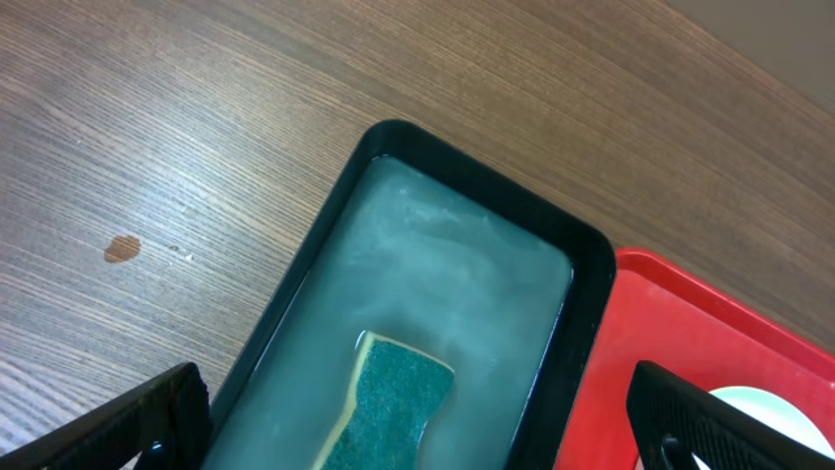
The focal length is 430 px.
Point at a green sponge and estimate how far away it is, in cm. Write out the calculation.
Location: (401, 379)
Edges: (346, 402), (423, 431)
Size in pixels = √((423 - 346)² + (431 - 402)²) = 82 px
Actual size ≈ 4.7 cm
Depth = focal length × actual size / size in pixels = 430 × 4.7 / 82 = 24.6 cm
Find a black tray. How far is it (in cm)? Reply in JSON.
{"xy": [395, 139], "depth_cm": 27.5}
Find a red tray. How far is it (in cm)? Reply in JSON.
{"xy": [676, 324], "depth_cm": 32.6}
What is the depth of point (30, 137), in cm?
25.1
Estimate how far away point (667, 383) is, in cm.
8.1
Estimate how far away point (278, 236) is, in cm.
27.3
